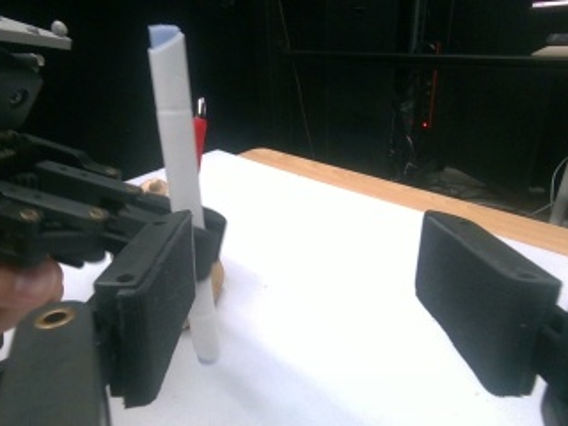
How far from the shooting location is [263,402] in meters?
0.24

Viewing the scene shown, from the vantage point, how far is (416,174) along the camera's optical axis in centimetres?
205.3

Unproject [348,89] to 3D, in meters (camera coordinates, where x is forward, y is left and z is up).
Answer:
(1.548, -0.257, 0.492)

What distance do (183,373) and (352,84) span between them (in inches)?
57.51

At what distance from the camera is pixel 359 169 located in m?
1.68

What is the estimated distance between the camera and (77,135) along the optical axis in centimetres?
98.5

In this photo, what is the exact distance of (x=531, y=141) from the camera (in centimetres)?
158.9

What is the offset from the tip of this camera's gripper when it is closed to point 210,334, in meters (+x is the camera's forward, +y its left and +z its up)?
(0.070, 0.039, -0.052)

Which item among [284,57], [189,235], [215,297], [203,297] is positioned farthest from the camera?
[284,57]

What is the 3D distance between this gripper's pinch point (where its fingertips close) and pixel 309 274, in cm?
25.0

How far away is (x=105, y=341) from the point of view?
68 millimetres

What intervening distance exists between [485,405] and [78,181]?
257 millimetres

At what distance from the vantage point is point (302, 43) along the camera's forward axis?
1478 mm

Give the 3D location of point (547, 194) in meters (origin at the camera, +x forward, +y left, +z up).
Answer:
(1.675, -1.116, 0.079)

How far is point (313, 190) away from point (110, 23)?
82.2 cm

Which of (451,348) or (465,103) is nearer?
(451,348)

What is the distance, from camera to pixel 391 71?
59.74 inches

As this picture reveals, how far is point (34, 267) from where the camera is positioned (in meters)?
0.14

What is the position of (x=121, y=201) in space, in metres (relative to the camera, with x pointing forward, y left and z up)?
(0.175, 0.075, 0.005)

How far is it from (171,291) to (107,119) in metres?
1.10

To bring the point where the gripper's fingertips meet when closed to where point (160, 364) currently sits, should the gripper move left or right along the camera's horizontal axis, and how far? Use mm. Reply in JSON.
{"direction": "left", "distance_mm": 29}

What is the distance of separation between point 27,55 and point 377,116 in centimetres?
154.4

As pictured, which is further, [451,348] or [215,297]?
[215,297]

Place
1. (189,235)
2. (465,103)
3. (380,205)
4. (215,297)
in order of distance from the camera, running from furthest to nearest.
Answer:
(465,103), (380,205), (215,297), (189,235)

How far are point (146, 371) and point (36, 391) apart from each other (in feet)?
0.08

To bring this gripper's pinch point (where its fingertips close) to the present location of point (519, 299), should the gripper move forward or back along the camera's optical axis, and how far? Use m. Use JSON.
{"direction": "back", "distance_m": 0.044}
